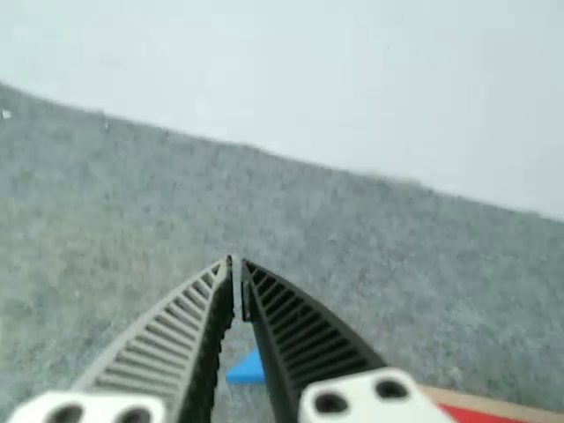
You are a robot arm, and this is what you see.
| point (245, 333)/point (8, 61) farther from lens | Point (8, 61). |
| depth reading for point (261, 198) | 40.9 centimetres. |
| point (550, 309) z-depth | 32.5 centimetres. |
